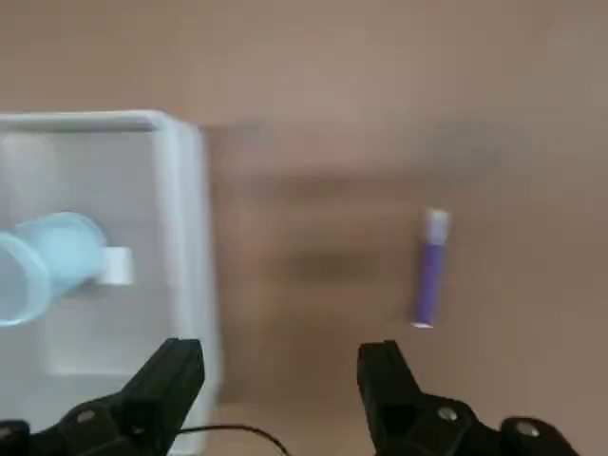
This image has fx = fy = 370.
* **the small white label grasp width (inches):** 1.3
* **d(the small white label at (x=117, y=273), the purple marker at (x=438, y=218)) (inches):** 14.2
